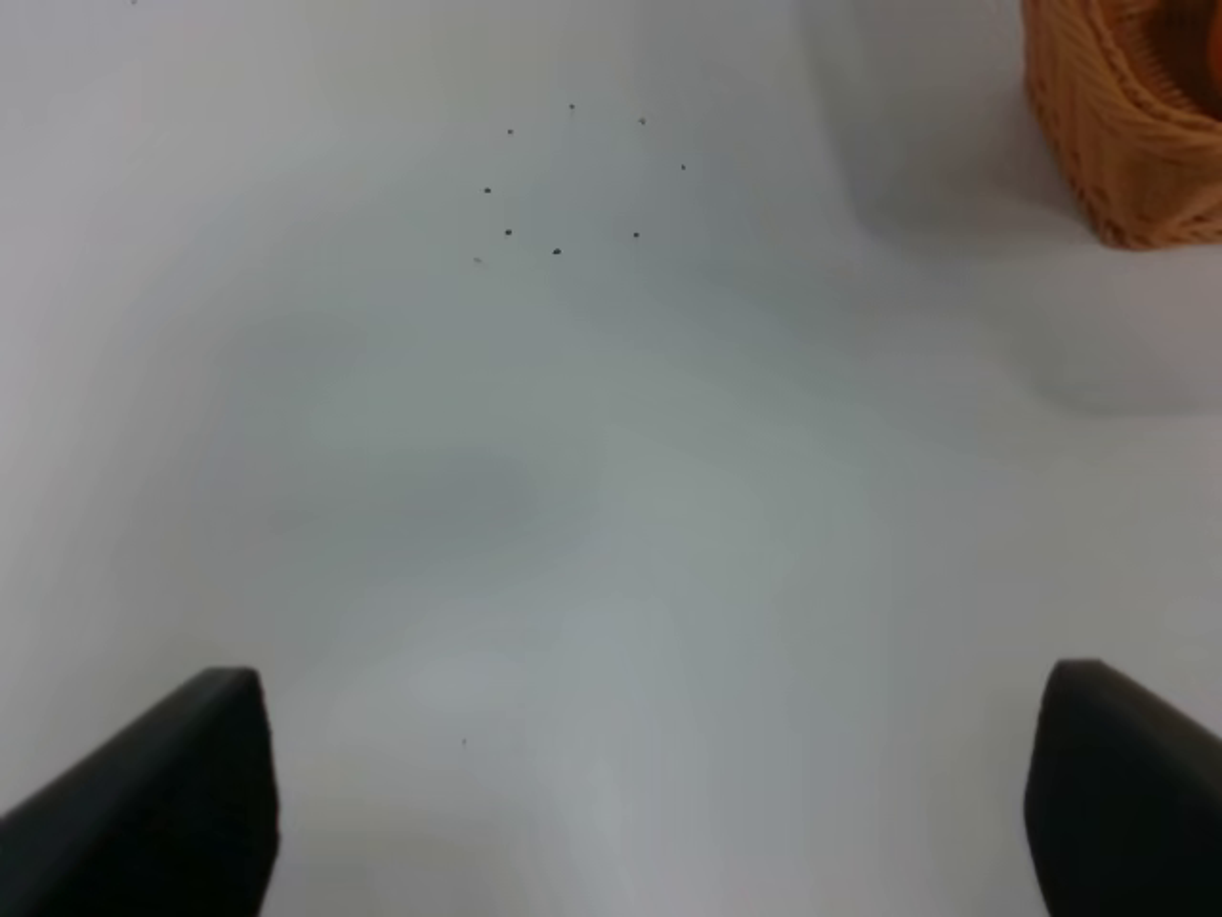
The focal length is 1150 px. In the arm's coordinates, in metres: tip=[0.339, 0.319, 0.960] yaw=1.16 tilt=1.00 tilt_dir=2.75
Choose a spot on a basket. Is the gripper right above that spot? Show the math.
Basket: pixel (1127, 115)
Going straight down, the gripper lands: below the image
Error right in the image ≈ 0.157 m
Error up in the image ≈ 0.256 m
Image right, in the arm's axes = (cos(yaw), sin(yaw)) = (cos(1.16), sin(1.16)) = (0.399, 0.917)
Image up, in the arm's axes = (-sin(yaw), cos(yaw)) = (-0.917, 0.399)
Move = error right × image right + error up × image up = 0.157 × (0.399, 0.917) + 0.256 × (-0.917, 0.399) = (-0.172, 0.246) m
Target = tip + move = (0.339, 0.319) + (-0.172, 0.246) = (0.167, 0.565) m
Distance to move = √((-0.172)² + 0.246²) = 0.300 m
Lined up (within 0.02 m)? 0.300 ≥ 0.02, so no
